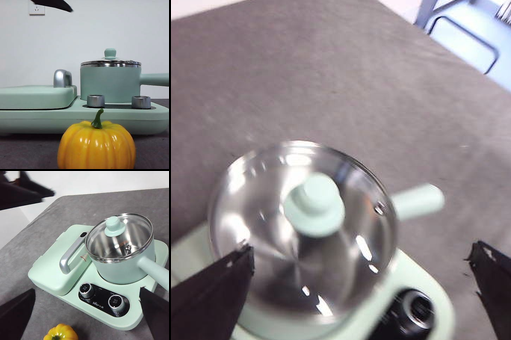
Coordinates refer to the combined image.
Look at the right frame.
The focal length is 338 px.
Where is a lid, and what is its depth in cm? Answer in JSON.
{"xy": [315, 205], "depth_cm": 25.5}
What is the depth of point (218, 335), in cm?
9.9
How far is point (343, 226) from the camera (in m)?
0.298
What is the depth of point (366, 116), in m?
0.596
